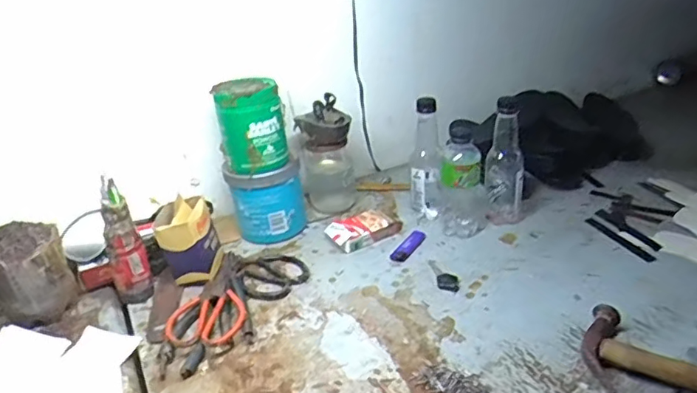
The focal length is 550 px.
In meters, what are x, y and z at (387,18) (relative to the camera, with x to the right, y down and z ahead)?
(0.072, -0.331, 1.021)

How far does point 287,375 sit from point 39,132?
51.5 centimetres

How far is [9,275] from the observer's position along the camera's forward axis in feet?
2.315

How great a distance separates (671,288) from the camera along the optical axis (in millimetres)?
690

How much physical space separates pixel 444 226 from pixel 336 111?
10.11 inches

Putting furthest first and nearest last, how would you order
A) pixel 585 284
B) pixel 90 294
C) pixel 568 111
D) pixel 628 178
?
1. pixel 568 111
2. pixel 628 178
3. pixel 90 294
4. pixel 585 284

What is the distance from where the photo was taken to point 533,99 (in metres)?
1.012

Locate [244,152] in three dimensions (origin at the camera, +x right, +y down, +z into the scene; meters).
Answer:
(-0.153, -0.065, 0.808)

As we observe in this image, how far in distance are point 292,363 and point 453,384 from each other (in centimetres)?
18.9

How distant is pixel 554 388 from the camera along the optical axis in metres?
0.582

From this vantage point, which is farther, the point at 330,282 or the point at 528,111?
the point at 528,111

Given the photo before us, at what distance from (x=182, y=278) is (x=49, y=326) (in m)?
0.187

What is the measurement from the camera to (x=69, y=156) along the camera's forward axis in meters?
0.830

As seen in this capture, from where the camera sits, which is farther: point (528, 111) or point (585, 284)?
point (528, 111)

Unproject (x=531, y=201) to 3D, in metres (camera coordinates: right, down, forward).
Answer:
(0.294, 0.008, 0.883)

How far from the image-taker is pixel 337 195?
3.173ft

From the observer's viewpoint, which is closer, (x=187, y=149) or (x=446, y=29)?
(x=187, y=149)

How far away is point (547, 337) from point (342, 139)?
16.68 inches

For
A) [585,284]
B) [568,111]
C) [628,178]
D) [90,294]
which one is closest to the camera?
[585,284]

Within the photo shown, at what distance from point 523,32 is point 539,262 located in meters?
0.377

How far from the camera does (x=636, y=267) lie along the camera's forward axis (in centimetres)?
73.4

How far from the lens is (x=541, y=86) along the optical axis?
1.242m

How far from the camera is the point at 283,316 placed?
0.727 m
